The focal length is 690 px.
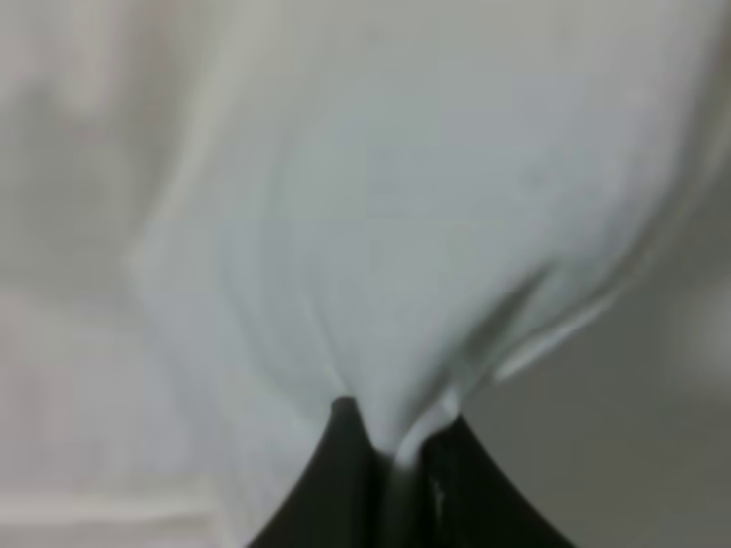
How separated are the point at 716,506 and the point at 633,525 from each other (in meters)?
0.024

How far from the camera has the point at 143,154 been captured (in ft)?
0.666

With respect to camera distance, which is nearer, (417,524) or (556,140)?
(417,524)

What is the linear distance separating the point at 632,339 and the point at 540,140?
6.2cm

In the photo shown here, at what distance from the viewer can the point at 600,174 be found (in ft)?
0.624

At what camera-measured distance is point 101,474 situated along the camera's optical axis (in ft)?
0.704

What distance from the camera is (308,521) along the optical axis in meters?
0.082

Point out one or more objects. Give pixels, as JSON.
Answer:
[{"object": "white short sleeve", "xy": [377, 228]}]

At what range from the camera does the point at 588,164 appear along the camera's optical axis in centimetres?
19.0

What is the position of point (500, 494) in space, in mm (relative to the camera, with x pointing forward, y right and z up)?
(87, 17, -27)

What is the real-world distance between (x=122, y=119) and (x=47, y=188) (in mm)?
31

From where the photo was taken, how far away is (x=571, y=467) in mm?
204

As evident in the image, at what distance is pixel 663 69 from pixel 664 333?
0.073 metres

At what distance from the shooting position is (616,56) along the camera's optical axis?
188 millimetres

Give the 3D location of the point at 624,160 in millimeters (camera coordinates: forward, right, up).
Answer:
(189, 71, 32)

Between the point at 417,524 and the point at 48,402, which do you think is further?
the point at 48,402

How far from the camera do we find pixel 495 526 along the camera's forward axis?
0.263ft
